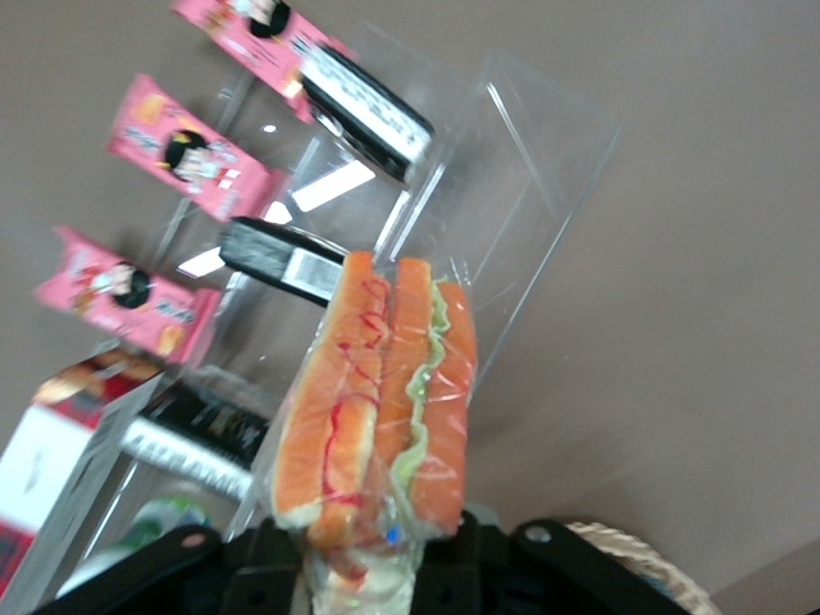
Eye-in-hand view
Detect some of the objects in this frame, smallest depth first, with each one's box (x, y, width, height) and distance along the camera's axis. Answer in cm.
1. red and white box: [0, 348, 161, 264]; 29.7 cm
2. pink snack package: [172, 0, 178, 123]; 32.1 cm
3. pink snack package: [108, 74, 180, 148]; 32.4 cm
4. pink snack package: [35, 226, 185, 137]; 33.8 cm
5. clear plastic container: [60, 27, 559, 550]; 39.8 cm

